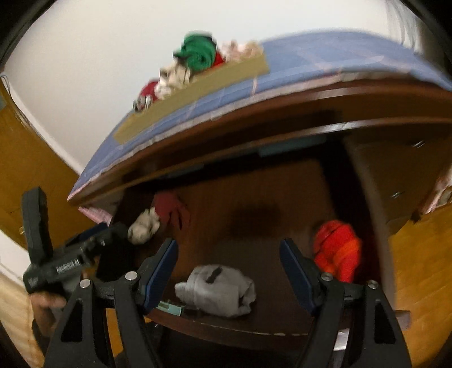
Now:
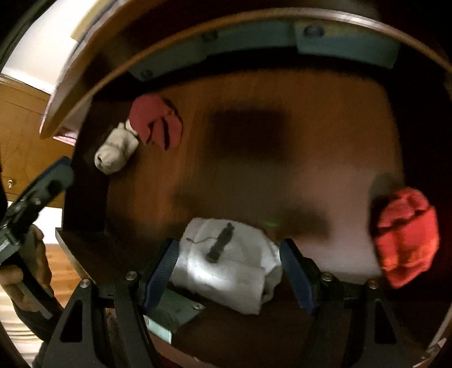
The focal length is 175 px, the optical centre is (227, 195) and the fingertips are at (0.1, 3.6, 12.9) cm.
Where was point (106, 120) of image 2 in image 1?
[132, 205]
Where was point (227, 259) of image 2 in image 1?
[218, 282]
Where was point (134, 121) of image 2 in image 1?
[159, 210]
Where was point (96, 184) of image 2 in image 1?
[125, 254]
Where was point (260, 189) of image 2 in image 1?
[238, 249]
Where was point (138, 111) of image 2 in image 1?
[161, 203]
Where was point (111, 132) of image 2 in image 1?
[139, 215]
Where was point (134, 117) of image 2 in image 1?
[159, 207]
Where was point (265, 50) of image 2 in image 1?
[240, 159]
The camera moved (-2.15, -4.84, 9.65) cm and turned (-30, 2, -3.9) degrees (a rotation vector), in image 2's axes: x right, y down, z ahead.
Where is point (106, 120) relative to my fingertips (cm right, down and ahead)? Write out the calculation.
Match in image 1: (132, 205)
Lens distortion: too large to triangulate
Depth by eye ≈ 20.5 cm
Right of the camera ≈ -19.0 cm
Down from the camera ≈ -11.7 cm
Offset = (right, down, depth) - fingertips = (-19.0, -11.7, 20.5) - (0.1, 3.6, 12.9) = (-19.1, -15.3, 7.6) cm
If I closed now, would that point be between the fingertips? no
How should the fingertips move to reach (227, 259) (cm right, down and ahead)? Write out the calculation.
Match in image 1: (218, 282)
Lens distortion: too large to triangulate
Depth by eye ≈ 12.1 cm
Right of the camera ≈ 0.0 cm
Down from the camera ≈ 4.7 cm
Offset = (right, down, depth) - fingertips = (0.0, 4.7, 12.1) - (0.1, 3.6, 12.9) = (-0.1, 1.1, -0.8) cm
If I closed now, would that point be between the fingertips? yes
